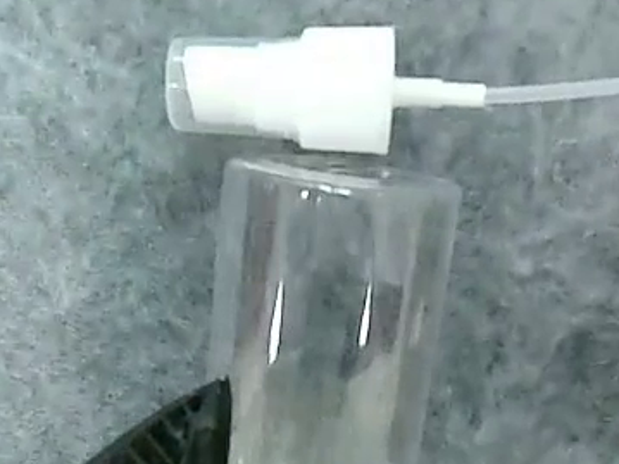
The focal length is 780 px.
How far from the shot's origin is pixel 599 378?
16.5cm

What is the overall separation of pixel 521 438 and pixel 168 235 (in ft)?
0.288

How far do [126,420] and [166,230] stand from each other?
0.042 meters

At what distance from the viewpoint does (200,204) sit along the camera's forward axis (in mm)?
160

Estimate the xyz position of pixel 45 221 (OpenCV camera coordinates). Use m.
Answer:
(-0.054, -0.002, 0.161)

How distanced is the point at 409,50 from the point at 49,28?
0.071m

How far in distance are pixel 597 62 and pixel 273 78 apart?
6.6cm

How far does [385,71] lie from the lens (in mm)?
137

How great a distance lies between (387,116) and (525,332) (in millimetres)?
58

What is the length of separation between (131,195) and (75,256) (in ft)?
0.058

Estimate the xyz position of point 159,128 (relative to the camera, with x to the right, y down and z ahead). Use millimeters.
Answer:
(-30, -21, 158)

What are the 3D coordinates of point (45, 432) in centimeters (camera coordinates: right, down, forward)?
(-5.7, 4.3, 16.6)

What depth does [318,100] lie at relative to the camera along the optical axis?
139 mm

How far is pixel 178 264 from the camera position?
162 millimetres

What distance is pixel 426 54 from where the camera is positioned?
6.16 inches

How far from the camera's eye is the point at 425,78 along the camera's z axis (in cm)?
15.7

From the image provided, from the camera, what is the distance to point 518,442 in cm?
16.7

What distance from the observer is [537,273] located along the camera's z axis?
0.162 metres
